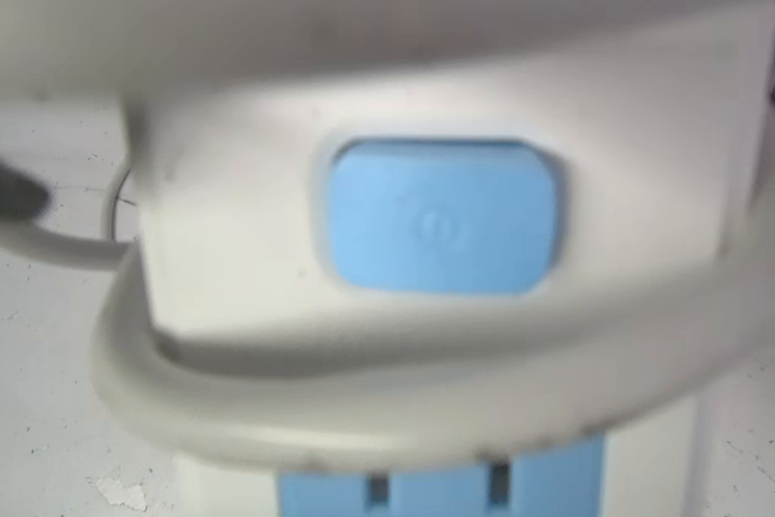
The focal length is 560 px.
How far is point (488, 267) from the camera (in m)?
0.053
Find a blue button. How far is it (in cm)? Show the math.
Location: (442, 212)
Edge pixels: (326, 215), (558, 219)
Size in the image = √((558 - 326)² + (219 - 215)²) = 232 px
Actual size ≈ 2.1 cm
Depth = focal length × actual size / size in the image = 560 × 2.1 / 232 = 5.1 cm
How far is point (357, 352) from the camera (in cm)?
5.6
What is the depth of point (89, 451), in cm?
31.9
